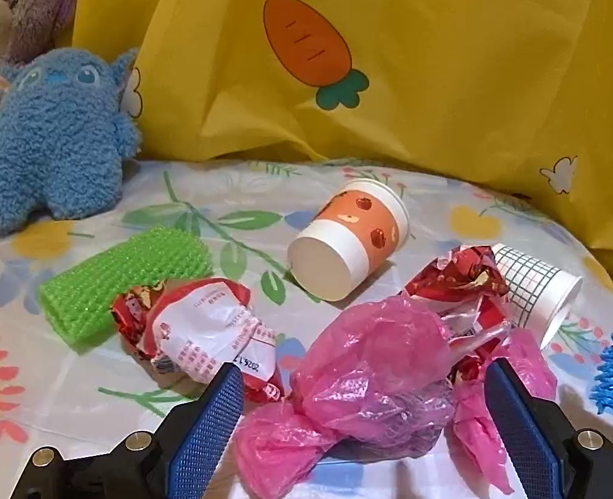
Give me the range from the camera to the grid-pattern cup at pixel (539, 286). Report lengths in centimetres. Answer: 23.0 cm
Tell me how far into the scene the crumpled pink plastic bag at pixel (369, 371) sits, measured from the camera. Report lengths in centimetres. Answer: 14.5 cm
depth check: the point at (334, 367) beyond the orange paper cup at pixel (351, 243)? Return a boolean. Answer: False
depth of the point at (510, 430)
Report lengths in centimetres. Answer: 7.9 cm
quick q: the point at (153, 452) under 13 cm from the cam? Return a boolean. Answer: True
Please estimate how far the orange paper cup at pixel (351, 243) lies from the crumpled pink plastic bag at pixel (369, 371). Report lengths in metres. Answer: 0.111 m
